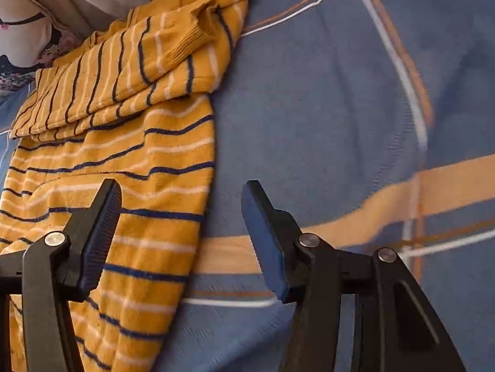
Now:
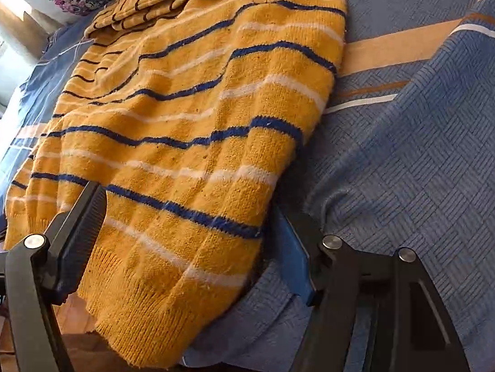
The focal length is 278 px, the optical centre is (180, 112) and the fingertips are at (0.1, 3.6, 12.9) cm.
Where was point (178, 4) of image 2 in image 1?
[80, 131]
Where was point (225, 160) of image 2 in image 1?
[108, 337]
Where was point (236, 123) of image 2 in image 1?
[112, 315]
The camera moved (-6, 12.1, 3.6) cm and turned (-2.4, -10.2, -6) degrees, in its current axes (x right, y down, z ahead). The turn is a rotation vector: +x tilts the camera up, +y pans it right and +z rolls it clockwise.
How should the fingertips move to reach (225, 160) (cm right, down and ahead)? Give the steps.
Same point in image 1: (108, 337)
Lens distortion: too large to triangulate
Estimated depth: about 12.1 cm
Right of the camera = (x - centre x) * depth / focal length = (225 - 180) * 12.1 / 278 = 2.0 cm
Down from the camera = (y - centre y) * depth / focal length = (160 - 112) * 12.1 / 278 = 2.1 cm
Offset = (right, down, depth) - fingertips = (2.0, 2.1, 12.1) - (0.1, 3.6, 12.9) = (1.9, -1.5, -0.8) cm
If I closed now, would that point be between the fingertips? maybe
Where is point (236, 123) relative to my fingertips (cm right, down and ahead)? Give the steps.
Same point in image 1: (112, 315)
Lens distortion: too large to triangulate
Estimated depth: about 12.7 cm
Right of the camera = (x - centre x) * depth / focal length = (236 - 180) * 12.7 / 278 = 2.6 cm
Down from the camera = (y - centre y) * depth / focal length = (123 - 112) * 12.7 / 278 = 0.5 cm
Offset = (right, down, depth) - fingertips = (2.6, 0.5, 12.7) - (0.1, 3.6, 12.9) = (2.5, -3.1, -0.2) cm
If I closed now, would that point be between the fingertips? no
